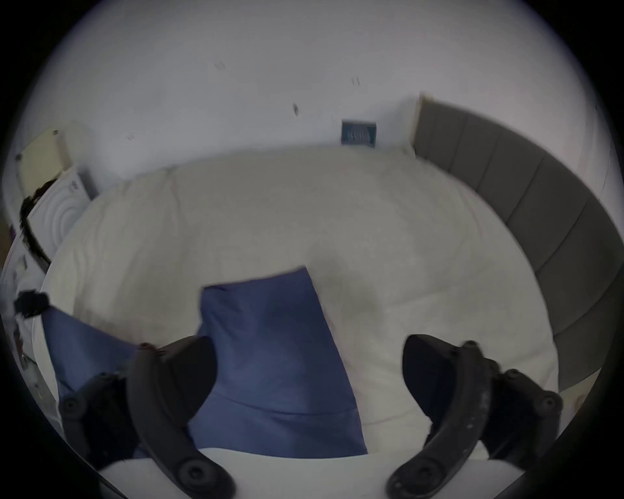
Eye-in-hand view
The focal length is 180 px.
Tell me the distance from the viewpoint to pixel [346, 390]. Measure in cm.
16.2 cm.

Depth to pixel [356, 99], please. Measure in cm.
65.3 cm.

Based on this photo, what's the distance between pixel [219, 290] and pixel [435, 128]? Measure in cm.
88.8 cm.

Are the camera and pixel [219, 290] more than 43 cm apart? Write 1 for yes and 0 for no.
0

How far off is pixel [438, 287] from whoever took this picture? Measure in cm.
24.6 cm.

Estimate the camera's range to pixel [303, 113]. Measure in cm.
70.1 cm.

